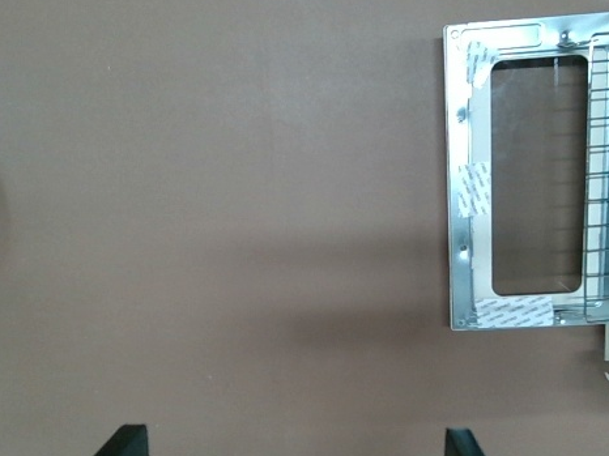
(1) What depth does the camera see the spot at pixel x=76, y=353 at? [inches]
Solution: about 22.3 inches
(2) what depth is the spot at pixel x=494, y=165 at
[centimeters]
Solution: about 49.9 centimeters
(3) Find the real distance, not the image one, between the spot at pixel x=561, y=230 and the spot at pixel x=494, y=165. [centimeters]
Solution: about 9.9 centimeters
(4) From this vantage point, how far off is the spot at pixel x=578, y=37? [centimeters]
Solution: about 43.8 centimeters
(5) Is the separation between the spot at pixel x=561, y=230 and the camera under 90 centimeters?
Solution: yep
